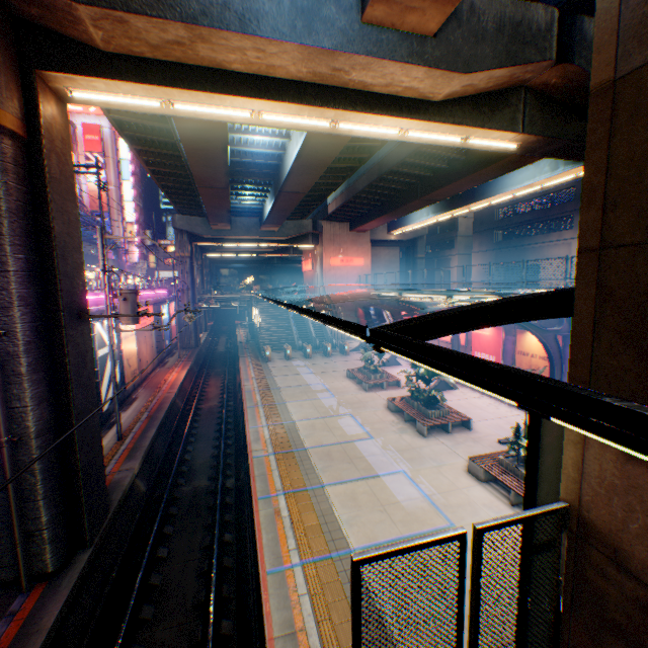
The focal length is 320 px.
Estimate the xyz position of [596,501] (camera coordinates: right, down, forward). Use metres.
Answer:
(2.74, 1.79, 3.26)

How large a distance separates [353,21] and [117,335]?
60.1ft

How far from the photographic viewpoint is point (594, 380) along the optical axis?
3.22 meters

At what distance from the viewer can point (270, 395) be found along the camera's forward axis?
2161cm

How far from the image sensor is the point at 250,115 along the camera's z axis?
9.69 meters

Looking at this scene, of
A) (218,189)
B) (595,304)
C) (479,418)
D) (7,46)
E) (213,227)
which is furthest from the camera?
(213,227)

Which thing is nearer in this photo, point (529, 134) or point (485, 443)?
point (529, 134)

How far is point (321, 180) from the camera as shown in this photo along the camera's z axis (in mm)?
25406

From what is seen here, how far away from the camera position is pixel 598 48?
3041 millimetres

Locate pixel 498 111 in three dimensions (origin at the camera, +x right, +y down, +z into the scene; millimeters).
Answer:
(6014, -7304, 11156)

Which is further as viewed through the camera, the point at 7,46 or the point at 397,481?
the point at 397,481

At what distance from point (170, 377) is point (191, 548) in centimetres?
1809

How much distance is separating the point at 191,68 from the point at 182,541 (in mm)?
14332

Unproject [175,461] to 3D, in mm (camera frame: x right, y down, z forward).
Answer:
(-7257, 6712, 15852)

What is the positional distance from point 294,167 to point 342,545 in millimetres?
17846

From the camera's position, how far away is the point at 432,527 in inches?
380

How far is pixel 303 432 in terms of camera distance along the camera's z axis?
16.0 metres

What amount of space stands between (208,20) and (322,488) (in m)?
13.7

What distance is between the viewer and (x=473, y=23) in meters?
9.02

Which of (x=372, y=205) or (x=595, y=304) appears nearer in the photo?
(x=595, y=304)

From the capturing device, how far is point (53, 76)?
7.92 meters

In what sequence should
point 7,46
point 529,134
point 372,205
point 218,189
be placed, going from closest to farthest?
point 7,46 → point 529,134 → point 218,189 → point 372,205

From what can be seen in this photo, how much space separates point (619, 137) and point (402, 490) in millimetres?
11340
